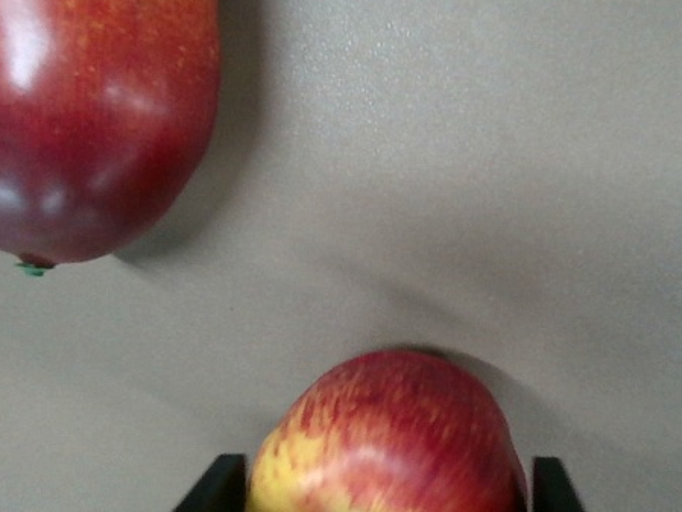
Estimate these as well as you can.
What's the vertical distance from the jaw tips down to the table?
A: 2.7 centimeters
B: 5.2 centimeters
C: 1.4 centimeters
A: 2.7 centimeters
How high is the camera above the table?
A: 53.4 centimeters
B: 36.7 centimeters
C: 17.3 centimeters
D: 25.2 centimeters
C: 17.3 centimeters
